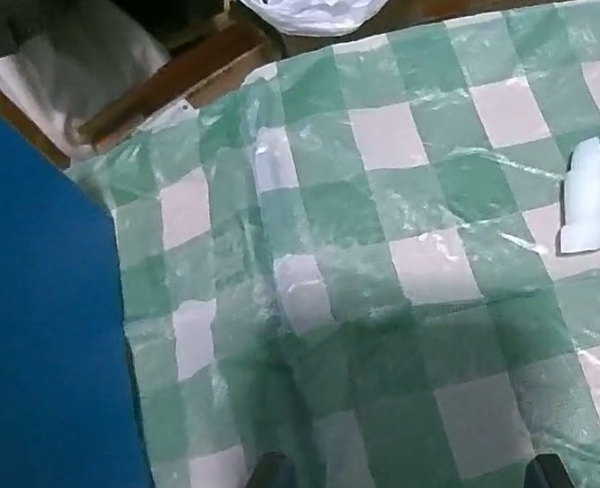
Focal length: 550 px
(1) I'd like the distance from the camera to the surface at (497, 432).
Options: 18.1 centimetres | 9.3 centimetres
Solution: 18.1 centimetres
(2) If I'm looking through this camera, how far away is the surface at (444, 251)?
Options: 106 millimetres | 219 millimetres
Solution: 219 millimetres
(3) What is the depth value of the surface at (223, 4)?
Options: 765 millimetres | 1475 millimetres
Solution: 765 millimetres
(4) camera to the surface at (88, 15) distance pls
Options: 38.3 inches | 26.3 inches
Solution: 26.3 inches
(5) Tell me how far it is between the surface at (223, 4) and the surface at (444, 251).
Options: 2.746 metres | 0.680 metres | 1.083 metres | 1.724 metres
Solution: 0.680 metres
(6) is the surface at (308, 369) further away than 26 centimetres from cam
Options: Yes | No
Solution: No
